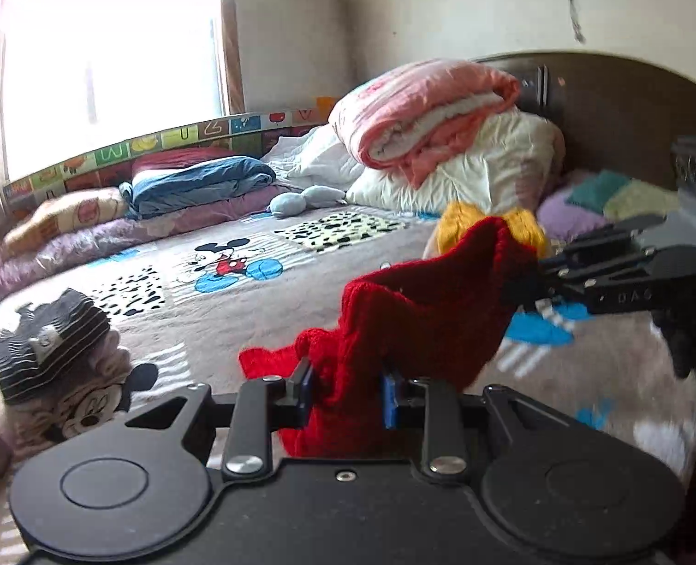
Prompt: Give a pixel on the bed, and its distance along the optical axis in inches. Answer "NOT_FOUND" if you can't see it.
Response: [253, 310], 21.3 inches

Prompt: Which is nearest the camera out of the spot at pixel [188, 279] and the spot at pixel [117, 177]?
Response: The spot at pixel [188, 279].

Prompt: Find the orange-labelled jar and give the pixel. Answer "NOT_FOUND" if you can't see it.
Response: NOT_FOUND

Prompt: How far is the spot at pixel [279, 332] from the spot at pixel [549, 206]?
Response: 28.8 inches.

